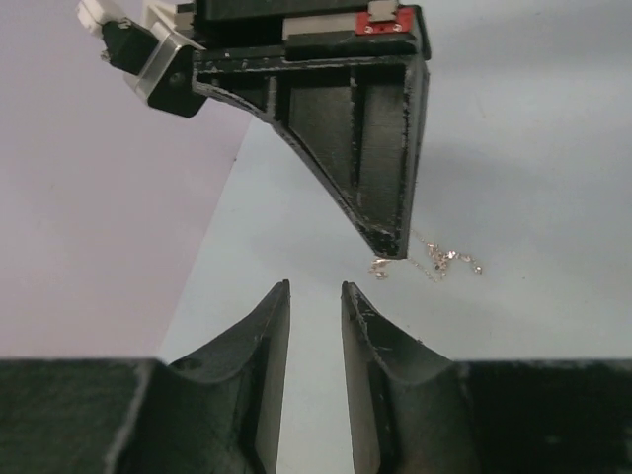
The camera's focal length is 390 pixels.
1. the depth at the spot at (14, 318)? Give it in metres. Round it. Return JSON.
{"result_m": 0.49}
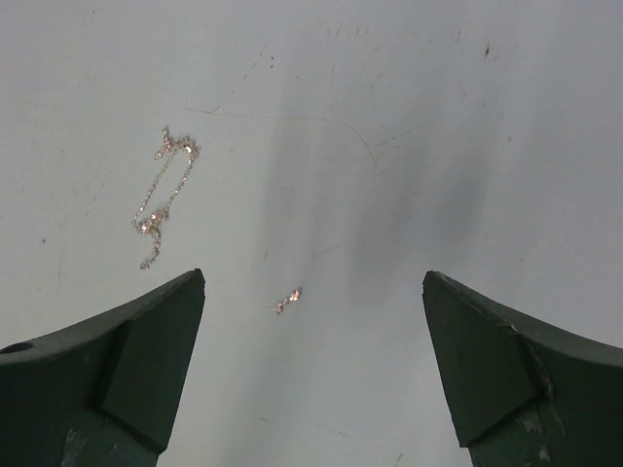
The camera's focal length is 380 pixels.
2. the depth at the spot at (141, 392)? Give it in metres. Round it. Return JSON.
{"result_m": 0.10}
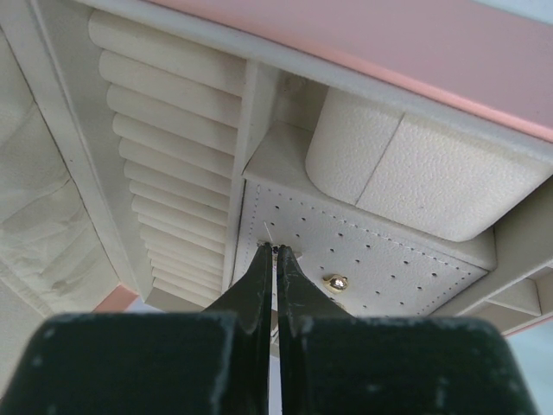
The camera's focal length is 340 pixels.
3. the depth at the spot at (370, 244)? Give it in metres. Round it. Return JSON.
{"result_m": 0.13}
